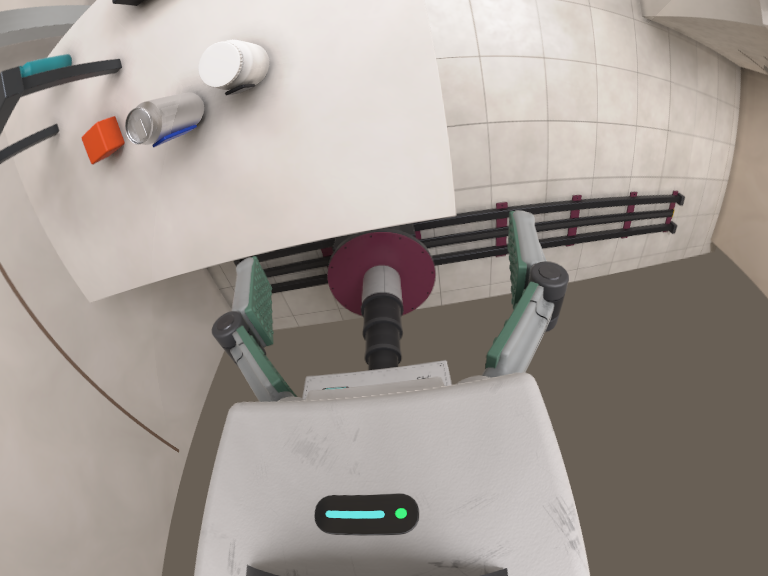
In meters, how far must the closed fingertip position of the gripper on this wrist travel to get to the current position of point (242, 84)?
0.303

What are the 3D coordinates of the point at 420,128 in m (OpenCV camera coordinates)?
(0.051, -0.222, 0.369)

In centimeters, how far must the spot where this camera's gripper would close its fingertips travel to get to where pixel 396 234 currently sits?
100.1

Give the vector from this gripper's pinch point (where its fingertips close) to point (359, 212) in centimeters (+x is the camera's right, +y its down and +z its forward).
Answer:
(-3.7, -9.7, 29.4)

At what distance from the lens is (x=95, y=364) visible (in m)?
0.696

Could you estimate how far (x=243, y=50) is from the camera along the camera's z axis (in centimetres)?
23.3

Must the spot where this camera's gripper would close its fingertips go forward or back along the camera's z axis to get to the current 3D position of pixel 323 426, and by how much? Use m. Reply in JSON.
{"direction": "back", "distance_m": 0.099}

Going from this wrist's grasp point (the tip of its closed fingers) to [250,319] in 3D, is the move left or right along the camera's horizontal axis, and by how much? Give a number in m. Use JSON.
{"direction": "left", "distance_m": 0.058}

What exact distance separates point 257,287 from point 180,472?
4.841 ft

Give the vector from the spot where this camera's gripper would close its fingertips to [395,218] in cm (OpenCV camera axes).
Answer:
(1.9, -8.9, 30.2)

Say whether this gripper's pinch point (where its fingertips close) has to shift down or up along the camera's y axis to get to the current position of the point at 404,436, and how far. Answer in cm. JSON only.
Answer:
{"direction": "down", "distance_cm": 5.0}

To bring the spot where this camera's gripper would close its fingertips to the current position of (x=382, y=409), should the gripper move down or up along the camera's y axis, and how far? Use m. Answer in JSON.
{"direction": "down", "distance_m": 0.046}

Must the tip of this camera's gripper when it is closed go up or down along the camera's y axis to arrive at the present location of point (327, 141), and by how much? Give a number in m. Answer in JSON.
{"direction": "up", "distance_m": 0.186}

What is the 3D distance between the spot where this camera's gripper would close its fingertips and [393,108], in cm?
29.5

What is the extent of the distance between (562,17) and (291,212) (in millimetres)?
1412

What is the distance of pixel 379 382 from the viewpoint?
2.329 ft

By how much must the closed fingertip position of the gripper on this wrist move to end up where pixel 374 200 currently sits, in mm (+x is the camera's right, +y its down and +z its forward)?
(-13, -113, 282)

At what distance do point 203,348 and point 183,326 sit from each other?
187 mm

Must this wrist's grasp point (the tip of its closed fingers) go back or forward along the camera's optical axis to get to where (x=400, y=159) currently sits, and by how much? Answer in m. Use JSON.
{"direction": "forward", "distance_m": 0.241}

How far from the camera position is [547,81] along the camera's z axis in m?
0.930
